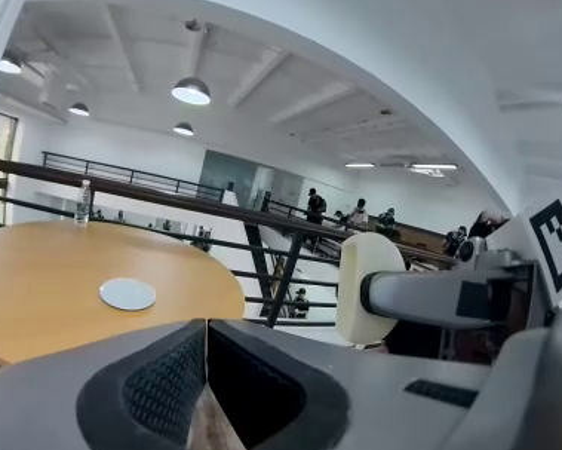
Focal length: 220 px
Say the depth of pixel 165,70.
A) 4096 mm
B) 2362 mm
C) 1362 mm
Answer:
A
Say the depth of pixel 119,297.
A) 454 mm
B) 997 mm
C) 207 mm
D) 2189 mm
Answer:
A
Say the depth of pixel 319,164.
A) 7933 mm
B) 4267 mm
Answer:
A
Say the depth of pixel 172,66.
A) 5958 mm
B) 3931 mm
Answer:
B
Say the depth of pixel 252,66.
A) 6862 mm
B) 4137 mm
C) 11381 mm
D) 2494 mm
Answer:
B
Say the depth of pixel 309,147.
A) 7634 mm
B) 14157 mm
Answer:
A
